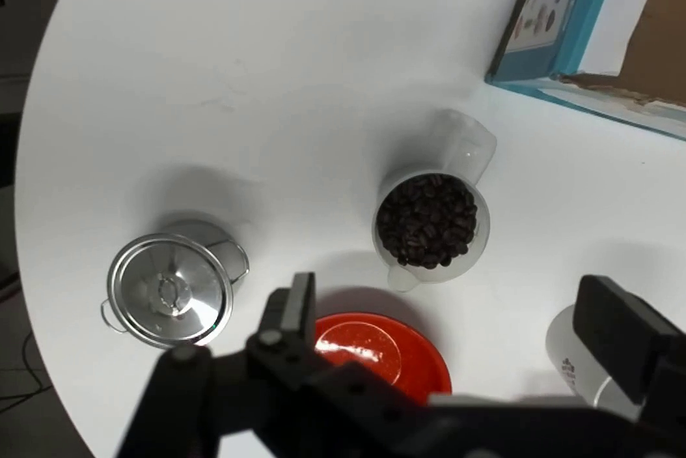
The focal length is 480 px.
The shiny metal pot less wide than 8 in? yes
Depth of the handle @ <230, 242> from the viewer? 16.7 in
Depth estimate for the shiny metal pot, please. 14.6 in
